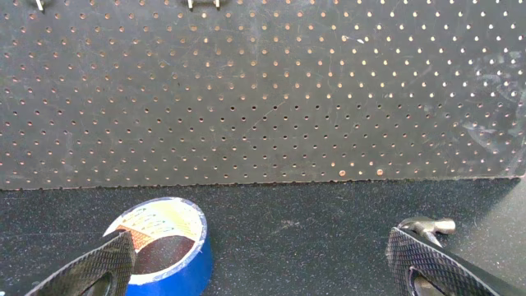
- Do you agree or disagree: the gripper isn't to the left of the blue tape roll seen at column 179, row 280 in the wrist camera image.
- Agree
- In the camera view, is neither 'the gripper is left of the blue tape roll seen at column 179, row 280' nor 'the blue tape roll seen at column 179, row 280 is right of the gripper' false?
- No
